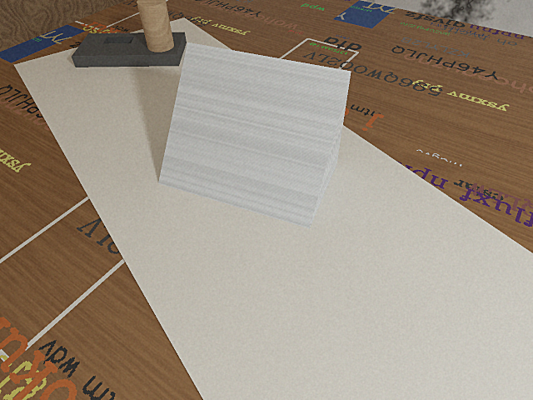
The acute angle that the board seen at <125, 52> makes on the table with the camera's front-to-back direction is 89 deg.
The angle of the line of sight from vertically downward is 44 deg.
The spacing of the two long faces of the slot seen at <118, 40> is 1.7 cm.
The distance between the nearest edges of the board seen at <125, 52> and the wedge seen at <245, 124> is 12.3 cm.
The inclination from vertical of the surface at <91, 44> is 90 deg.
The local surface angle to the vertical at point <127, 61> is 0 deg.
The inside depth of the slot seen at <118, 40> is 0.7 cm.
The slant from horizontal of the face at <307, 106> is 49 deg.
